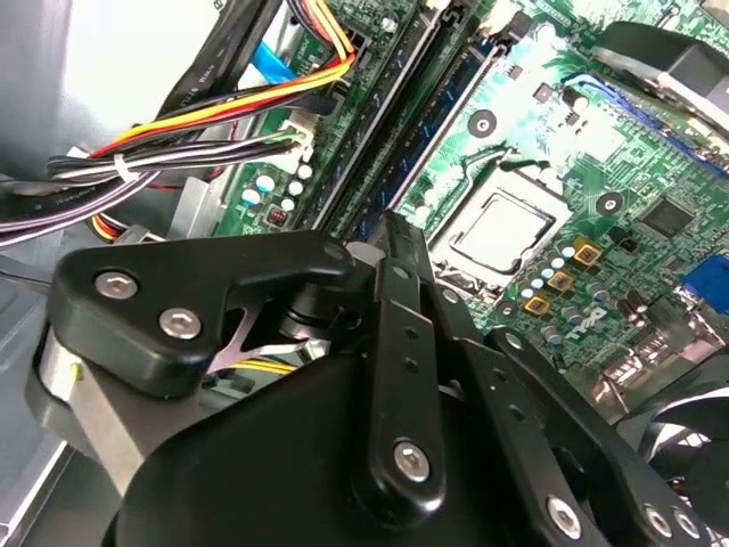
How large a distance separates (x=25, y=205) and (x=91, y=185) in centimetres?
1.9

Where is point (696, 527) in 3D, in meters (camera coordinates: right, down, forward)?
(0.063, 0.048, 0.084)

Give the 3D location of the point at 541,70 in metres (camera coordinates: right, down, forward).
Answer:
(0.070, -0.078, 0.175)

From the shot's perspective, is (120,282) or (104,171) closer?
(120,282)

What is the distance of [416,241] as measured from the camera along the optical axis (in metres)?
0.156

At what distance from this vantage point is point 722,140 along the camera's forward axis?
0.391ft

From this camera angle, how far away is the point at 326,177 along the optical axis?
0.640 feet

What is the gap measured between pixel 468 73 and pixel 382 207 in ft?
0.203

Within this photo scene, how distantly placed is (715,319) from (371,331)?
0.715 ft

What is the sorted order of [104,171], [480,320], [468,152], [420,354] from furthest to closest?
[480,320] → [468,152] → [104,171] → [420,354]

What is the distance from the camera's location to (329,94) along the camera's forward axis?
15.7 cm

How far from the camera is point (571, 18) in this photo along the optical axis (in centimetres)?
16.5

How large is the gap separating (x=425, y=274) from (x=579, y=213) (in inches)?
4.52

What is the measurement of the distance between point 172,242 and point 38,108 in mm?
171

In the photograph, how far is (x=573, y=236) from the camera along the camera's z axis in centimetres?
22.0

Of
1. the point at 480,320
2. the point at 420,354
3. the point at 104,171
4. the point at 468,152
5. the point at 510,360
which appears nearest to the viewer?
the point at 420,354

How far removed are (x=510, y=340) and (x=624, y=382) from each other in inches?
7.41

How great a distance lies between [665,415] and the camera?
0.210m

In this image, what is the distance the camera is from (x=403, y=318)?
100 millimetres

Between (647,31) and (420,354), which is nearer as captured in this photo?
(420,354)

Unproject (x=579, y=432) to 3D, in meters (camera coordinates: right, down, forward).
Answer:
(0.048, 0.036, 0.100)

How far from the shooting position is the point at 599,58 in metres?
0.148

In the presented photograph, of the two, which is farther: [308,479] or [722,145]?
[722,145]
